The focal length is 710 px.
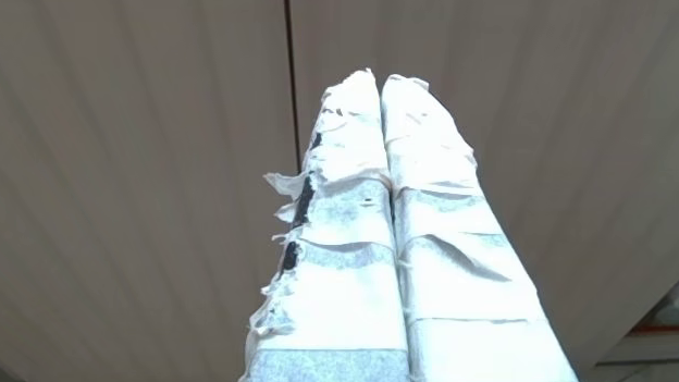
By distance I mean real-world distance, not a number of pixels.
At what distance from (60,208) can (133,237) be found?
7.7cm

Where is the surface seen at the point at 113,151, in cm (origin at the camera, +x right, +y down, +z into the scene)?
(-17.0, -3.0, 52.8)

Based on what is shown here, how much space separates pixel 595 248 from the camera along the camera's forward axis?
725mm

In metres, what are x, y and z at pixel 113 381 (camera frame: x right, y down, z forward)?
(-0.327, 0.273, 1.033)

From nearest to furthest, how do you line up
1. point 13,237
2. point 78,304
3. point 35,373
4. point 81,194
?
point 81,194, point 13,237, point 78,304, point 35,373

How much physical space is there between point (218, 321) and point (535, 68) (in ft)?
1.709

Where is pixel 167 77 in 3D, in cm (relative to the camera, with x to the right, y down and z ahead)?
(-11.3, -7.5, 45.7)

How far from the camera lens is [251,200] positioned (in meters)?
0.601

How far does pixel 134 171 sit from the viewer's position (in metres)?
0.554

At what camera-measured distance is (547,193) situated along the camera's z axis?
617mm

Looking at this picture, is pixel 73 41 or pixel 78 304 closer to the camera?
pixel 73 41

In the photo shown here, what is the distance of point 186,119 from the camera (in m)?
0.497

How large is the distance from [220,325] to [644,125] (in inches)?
21.14

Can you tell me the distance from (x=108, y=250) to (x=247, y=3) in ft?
1.169

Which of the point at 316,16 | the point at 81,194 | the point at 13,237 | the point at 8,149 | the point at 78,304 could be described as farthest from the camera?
the point at 78,304

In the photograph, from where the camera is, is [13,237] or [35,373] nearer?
[13,237]

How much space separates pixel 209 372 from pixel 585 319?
516mm

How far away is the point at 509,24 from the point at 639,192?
0.269 metres

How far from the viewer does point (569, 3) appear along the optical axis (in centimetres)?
41.8

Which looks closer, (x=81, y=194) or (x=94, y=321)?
(x=81, y=194)

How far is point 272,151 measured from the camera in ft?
1.768

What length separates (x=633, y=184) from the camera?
612mm

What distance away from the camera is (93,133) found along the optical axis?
507 mm
